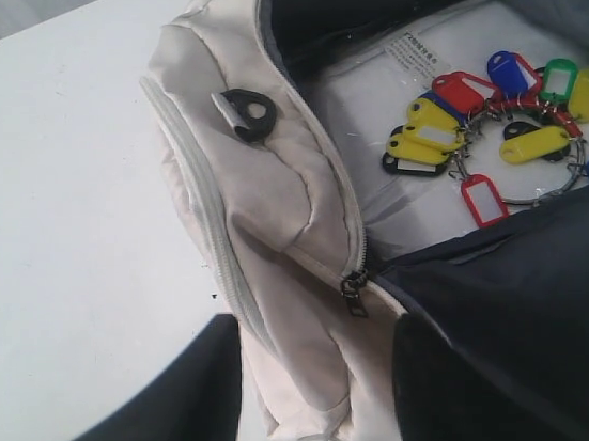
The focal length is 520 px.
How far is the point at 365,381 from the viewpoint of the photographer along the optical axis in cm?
28.3

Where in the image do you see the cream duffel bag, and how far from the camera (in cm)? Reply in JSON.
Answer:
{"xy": [280, 183], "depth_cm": 27.0}

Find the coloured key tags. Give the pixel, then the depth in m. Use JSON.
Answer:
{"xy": [493, 119], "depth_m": 0.402}

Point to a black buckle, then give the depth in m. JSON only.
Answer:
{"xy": [249, 111], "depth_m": 0.310}

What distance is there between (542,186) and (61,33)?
62.5 centimetres

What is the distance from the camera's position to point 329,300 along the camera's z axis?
11.40 inches

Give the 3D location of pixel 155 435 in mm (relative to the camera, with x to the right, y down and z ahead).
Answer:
(-19, 29, 72)

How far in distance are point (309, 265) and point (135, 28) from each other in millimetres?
517

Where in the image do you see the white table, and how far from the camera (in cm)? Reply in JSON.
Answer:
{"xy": [66, 192], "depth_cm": 56.0}

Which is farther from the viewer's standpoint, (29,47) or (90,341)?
(29,47)

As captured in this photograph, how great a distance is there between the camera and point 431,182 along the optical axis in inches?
15.11

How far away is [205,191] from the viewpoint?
264 millimetres

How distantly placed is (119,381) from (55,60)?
0.44m

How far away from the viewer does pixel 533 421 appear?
7.5cm

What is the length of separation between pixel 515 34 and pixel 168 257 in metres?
0.36

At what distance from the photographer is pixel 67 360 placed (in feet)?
1.52

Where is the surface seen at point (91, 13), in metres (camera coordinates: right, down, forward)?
(-0.269, -0.276, 0.709)

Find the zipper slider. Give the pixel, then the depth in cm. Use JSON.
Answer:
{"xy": [353, 288], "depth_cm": 28.1}

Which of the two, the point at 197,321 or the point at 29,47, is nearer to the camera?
the point at 197,321

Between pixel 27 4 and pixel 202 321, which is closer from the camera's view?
pixel 202 321

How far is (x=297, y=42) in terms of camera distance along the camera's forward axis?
1.400 feet

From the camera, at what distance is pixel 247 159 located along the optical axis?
27.8 cm
